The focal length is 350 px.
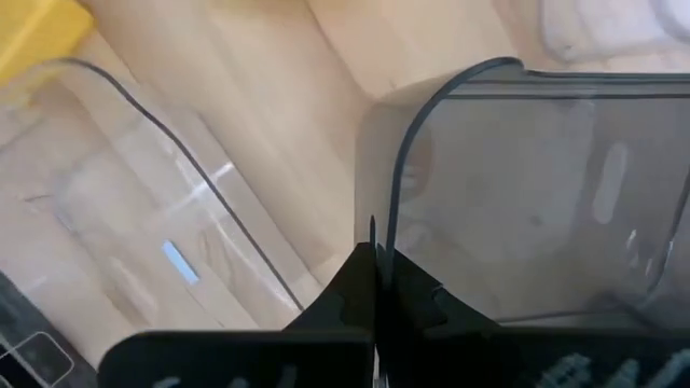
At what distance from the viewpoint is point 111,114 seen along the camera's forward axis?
0.265 m

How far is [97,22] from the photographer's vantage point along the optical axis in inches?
9.92

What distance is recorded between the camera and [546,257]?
0.173 metres

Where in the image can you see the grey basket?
(390, 205)

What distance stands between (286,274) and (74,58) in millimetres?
229

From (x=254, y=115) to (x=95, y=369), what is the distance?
268 mm

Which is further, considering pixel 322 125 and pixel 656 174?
pixel 322 125

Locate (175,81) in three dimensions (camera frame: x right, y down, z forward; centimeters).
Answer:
(-12.5, -8.7, 26.1)

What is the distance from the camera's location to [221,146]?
270mm

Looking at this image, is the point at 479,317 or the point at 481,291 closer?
the point at 479,317

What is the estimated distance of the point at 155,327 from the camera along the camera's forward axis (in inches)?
11.80

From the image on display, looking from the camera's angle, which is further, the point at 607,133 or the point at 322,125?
the point at 322,125

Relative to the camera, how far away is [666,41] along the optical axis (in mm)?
258

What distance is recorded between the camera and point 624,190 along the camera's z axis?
0.564 feet

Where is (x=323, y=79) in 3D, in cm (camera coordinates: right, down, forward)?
(-1.4, -8.8, 26.2)

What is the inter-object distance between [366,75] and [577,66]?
0.525 feet

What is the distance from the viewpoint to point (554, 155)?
0.160 meters

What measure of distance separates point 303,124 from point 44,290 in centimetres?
26.1
